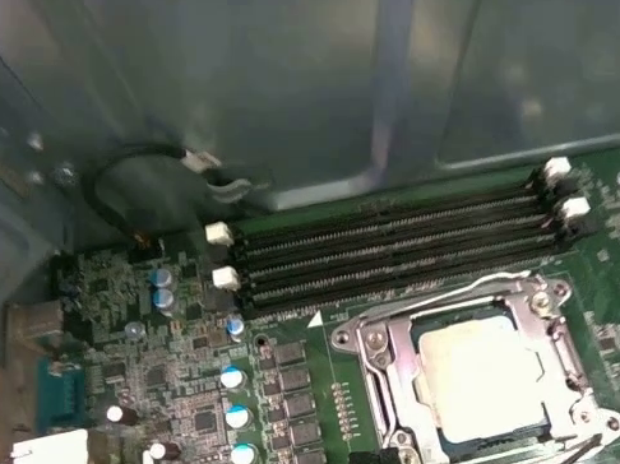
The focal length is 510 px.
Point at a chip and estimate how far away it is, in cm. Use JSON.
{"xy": [294, 377], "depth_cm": 19.3}
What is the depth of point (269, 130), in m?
0.183
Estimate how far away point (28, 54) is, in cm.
13.0
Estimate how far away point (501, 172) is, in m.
0.233
